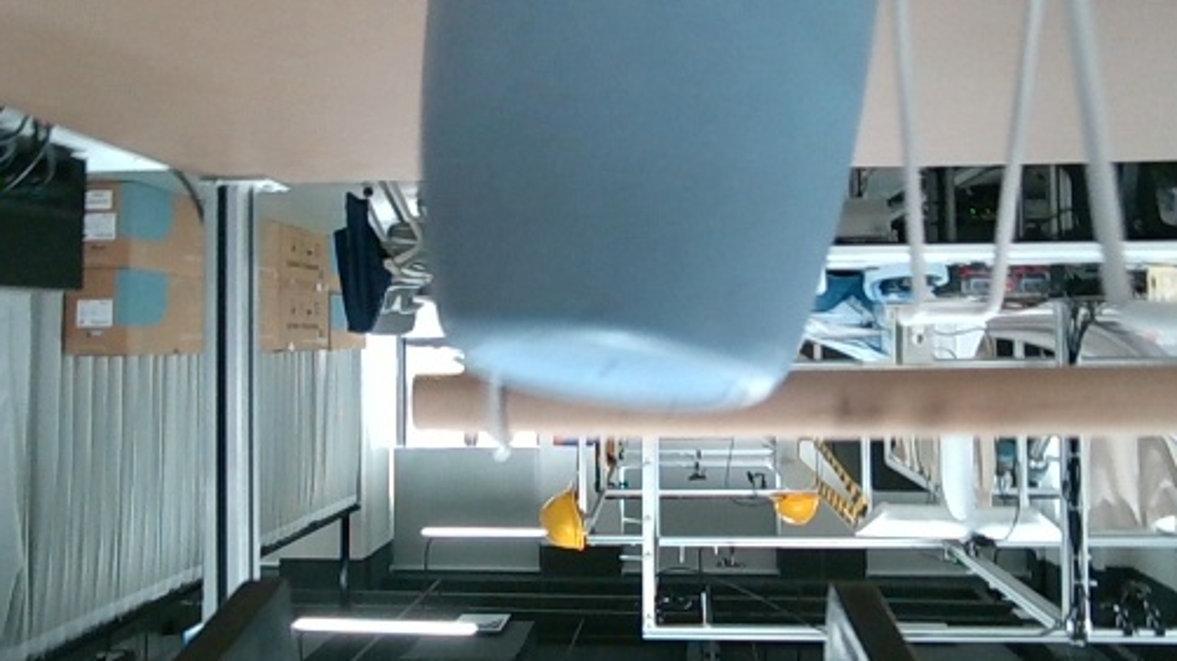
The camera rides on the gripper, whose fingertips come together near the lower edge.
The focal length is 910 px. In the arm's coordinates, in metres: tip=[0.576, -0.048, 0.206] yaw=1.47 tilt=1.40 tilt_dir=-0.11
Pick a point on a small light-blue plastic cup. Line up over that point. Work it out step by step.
Small light-blue plastic cup: at (657, 50)
Going straight down, the gripper lands at: (561, 416)
Gap right in the picture ~ 0.017 m
Gap up in the picture ~ 0.045 m
Picture right, in the arm's axes = (cos(yaw), sin(yaw)) = (cos(1.47), sin(1.47)) = (0.101, 0.995)
Picture up, in the arm's axes = (-sin(yaw), cos(yaw)) = (-0.995, 0.101)
Move = gap right * picture right + gap up * picture up = 0.017 * (0.101, 0.995) + 0.045 * (-0.995, 0.101) = (-0.043, 0.021) m
Goal = tip + move = (0.576, -0.048) + (-0.043, 0.021) = (0.533, -0.027) m
Distance to move = sqrt((-0.043)**2 + 0.021**2) = 0.048 m
Already lined up (within 0.02 m)? 0.048 >= 0.02, so no
